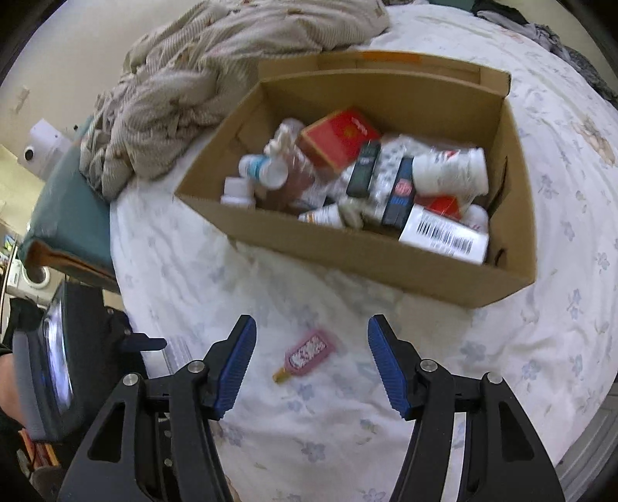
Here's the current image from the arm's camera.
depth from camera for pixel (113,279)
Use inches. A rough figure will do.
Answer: It's 14 inches away.
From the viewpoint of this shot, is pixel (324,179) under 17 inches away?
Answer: yes
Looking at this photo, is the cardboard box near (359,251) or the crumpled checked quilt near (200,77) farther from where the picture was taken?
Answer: The crumpled checked quilt is further away.
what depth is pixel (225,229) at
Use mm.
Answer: I'd estimate 243 millimetres.
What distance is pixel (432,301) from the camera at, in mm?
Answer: Close to 184 millimetres.
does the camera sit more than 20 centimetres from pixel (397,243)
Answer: no
